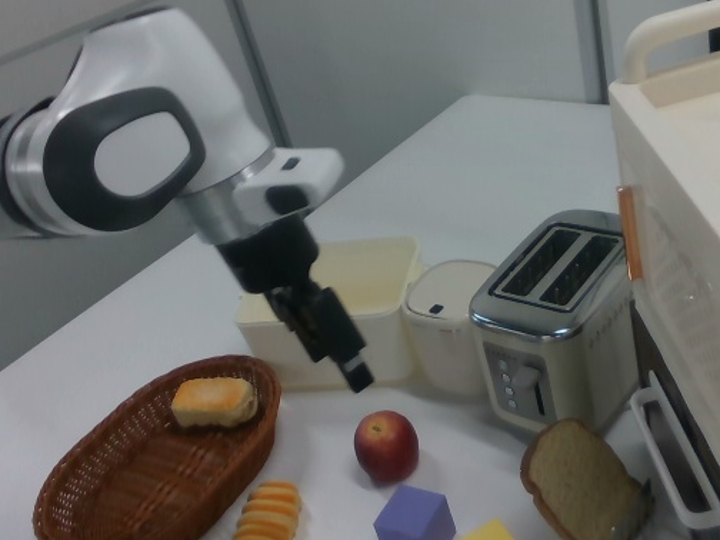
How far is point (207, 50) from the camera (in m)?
0.639
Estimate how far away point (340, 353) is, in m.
0.693
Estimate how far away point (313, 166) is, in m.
0.660
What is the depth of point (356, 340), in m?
0.698
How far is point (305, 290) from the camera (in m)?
0.706
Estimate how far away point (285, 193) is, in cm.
65.3
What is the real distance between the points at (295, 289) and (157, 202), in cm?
14.0
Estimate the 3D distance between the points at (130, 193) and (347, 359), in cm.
21.6
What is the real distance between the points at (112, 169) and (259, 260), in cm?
14.9
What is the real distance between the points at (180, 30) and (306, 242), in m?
0.189
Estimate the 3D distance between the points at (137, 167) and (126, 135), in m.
0.023
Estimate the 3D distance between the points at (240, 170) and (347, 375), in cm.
19.4
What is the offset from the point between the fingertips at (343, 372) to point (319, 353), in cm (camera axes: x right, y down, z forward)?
-2.6, -1.3, 3.3
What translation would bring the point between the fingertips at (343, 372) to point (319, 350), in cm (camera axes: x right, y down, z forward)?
-2.6, -1.6, 3.2
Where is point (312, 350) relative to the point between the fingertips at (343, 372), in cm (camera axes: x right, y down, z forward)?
-3.3, -1.6, 2.9
